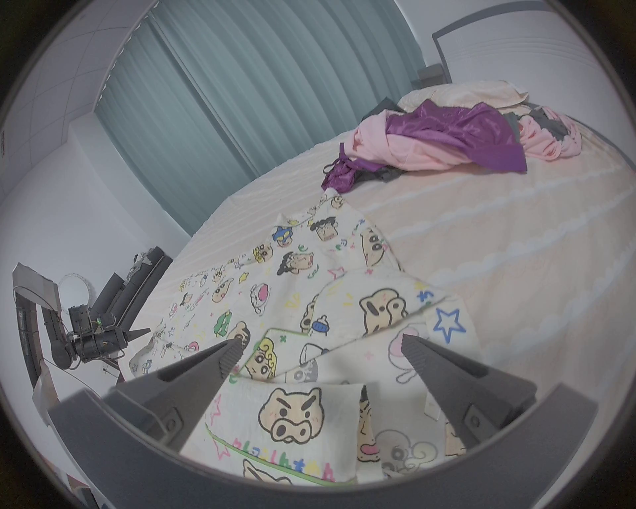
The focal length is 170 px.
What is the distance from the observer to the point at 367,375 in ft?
0.365

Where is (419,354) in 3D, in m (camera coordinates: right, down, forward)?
(0.053, 0.051, 0.073)

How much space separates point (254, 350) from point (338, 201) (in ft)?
0.856

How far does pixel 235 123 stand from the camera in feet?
3.854

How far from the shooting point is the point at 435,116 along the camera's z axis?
231 mm

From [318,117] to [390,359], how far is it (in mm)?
1558

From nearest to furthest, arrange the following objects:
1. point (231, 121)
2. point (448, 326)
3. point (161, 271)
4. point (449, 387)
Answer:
1. point (449, 387)
2. point (448, 326)
3. point (231, 121)
4. point (161, 271)

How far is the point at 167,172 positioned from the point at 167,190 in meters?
0.262

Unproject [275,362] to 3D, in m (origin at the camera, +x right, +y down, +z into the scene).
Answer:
(-0.041, 0.105, 0.148)

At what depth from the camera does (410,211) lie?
0.689 feet

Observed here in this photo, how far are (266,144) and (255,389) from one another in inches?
65.55

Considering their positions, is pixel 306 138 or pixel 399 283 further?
pixel 306 138

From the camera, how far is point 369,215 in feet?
0.808

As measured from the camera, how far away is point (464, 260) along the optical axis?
130 millimetres

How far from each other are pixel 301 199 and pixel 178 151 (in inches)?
73.55

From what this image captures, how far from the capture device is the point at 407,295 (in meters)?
0.123

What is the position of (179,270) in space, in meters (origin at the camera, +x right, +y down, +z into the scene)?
(-0.605, 0.069, 0.623)

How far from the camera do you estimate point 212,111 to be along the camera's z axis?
1.073 metres

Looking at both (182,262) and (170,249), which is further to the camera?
(170,249)

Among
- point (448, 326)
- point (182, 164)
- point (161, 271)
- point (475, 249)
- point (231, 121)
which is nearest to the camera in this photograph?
point (448, 326)

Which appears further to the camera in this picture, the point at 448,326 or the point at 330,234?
the point at 330,234

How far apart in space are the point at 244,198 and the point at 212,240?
1.154 ft

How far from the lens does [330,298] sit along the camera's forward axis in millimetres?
160
